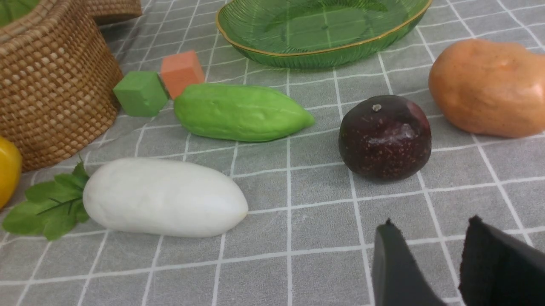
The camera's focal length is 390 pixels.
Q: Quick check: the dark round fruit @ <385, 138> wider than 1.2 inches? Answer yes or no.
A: Yes
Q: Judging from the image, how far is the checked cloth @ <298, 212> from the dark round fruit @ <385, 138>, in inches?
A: 3.2 inches
